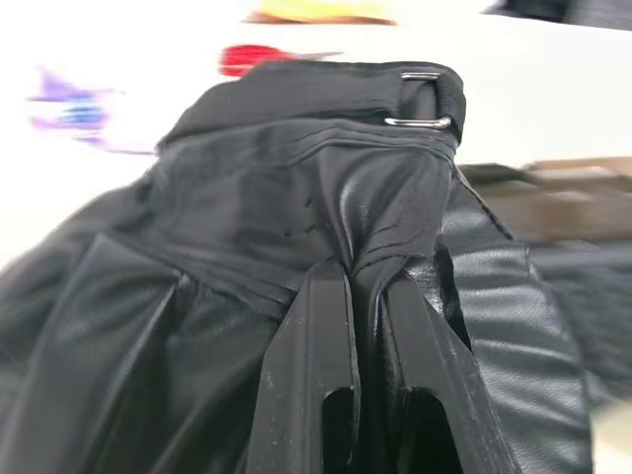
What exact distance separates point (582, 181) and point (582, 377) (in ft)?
0.431

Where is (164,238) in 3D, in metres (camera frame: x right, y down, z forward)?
(-0.046, -0.001, 0.118)

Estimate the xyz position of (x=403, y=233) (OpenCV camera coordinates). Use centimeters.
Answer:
(2.1, -0.2, 9.4)

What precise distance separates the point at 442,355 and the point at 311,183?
6.8 cm

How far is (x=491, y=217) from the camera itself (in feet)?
0.418

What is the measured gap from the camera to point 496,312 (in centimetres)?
10.4

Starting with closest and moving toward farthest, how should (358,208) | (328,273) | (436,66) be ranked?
(328,273) → (358,208) → (436,66)

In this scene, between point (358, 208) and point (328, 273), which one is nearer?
point (328, 273)

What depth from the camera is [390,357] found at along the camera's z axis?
0.064m

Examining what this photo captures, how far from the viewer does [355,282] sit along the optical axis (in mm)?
83

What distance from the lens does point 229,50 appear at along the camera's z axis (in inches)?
18.02

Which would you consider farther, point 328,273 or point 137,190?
point 137,190

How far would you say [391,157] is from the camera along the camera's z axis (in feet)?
0.369

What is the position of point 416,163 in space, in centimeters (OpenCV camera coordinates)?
(2.8, -2.2, 11.0)

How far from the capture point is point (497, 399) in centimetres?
9.1

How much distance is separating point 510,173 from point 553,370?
13.5 cm

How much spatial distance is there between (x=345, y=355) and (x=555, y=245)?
12.1 centimetres

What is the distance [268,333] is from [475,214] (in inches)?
3.04

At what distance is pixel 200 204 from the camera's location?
4.88 inches

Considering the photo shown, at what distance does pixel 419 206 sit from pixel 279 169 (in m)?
0.046

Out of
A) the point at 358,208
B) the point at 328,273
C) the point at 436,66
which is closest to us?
the point at 328,273

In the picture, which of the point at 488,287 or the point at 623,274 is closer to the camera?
the point at 488,287

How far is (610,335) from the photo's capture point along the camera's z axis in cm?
11.8
